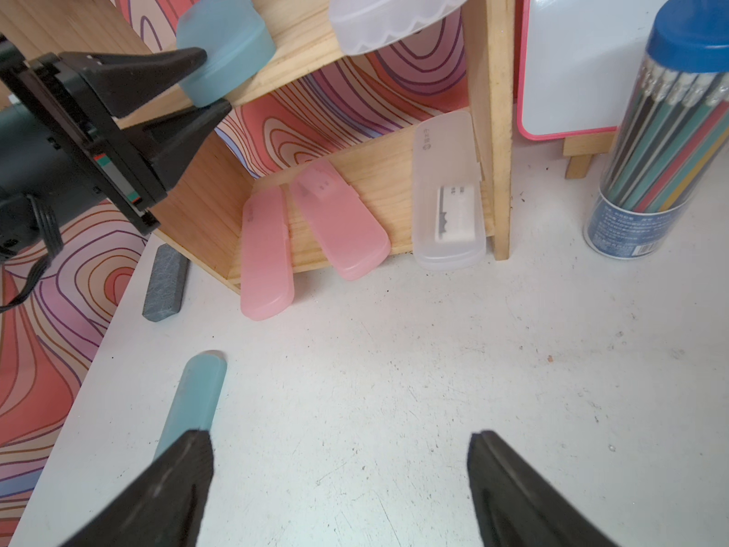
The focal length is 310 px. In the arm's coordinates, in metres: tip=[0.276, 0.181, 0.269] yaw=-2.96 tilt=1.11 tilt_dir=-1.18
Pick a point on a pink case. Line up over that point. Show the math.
Pink case: at (348, 233)
Going straight down, the gripper lands at: (454, 487)
Error right in the image ~ -0.071 m
Error up in the image ~ 0.250 m
Image right, in the arm's axes = (cos(yaw), sin(yaw)) = (cos(-2.96), sin(-2.96)) = (-0.984, -0.181)
Image up, in the arm's axes = (-sin(yaw), cos(yaw)) = (0.181, -0.984)
Move = error right * image right + error up * image up = -0.071 * (-0.984, -0.181) + 0.250 * (0.181, -0.984) = (0.115, -0.233) m
Goal = tip + move = (0.276, 0.181) + (0.115, -0.233) = (0.391, -0.052) m
Distance to move = sqrt(0.115**2 + (-0.233)**2) = 0.260 m
Lined up to begin with (within 0.02 m)? 0.260 >= 0.02, so no
